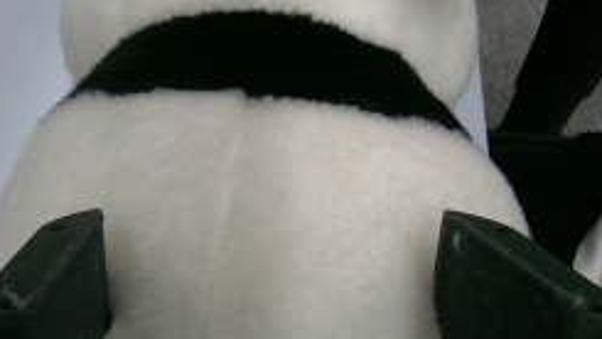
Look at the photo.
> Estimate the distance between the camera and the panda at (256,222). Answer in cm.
9.9
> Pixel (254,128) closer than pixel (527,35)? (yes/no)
yes
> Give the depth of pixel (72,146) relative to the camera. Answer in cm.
12.0
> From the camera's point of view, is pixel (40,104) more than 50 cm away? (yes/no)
no
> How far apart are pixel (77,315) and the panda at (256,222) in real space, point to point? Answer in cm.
3.7
